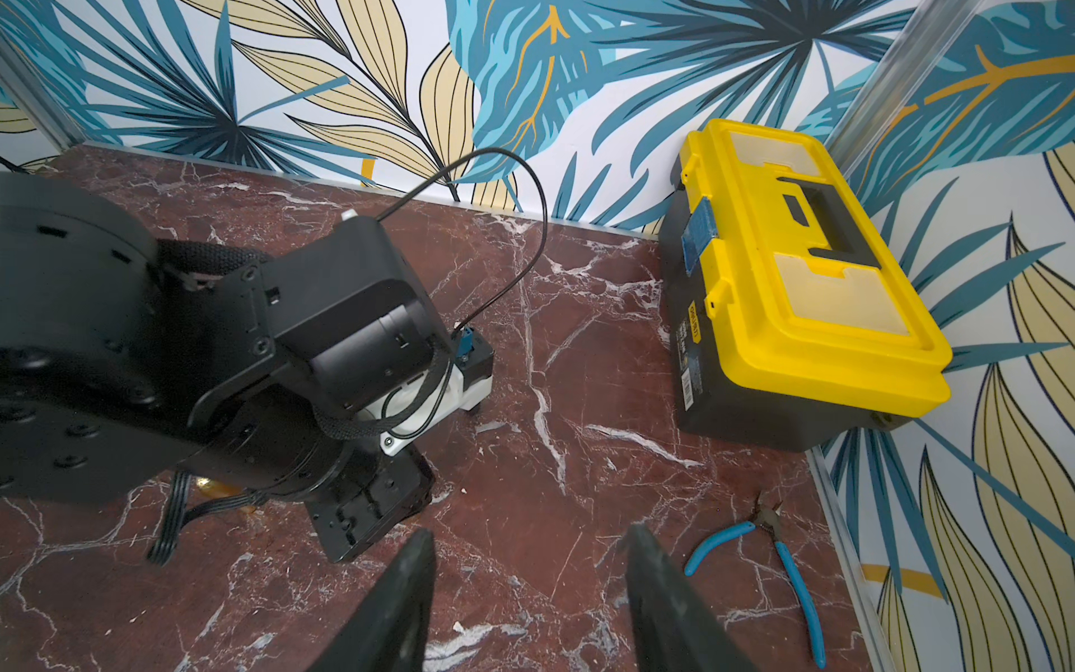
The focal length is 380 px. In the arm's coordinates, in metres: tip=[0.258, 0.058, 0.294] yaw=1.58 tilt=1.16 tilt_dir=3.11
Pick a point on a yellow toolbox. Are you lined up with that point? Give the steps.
Yellow toolbox: at (812, 351)
Spot straight below the gripper: (494, 632)
Gap right in the image ≈ 0.226 m
Gap up in the image ≈ 0.155 m
Image right, in the arm's axes = (cos(yaw), sin(yaw)) = (cos(1.58), sin(1.58)) = (-0.009, 1.000)
Image up, in the arm's axes = (-sin(yaw), cos(yaw)) = (-1.000, -0.009)
Move = gap right × image right + gap up × image up = 0.226 × (-0.009, 1.000) + 0.155 × (-1.000, -0.009) = (-0.157, 0.225) m
Target = tip + move = (0.258, 0.058) + (-0.157, 0.225) = (0.101, 0.283) m
Length of the move = √((-0.157)² + 0.225²) = 0.274 m
Lined up (within 0.02 m)? 0.274 ≥ 0.02, so no
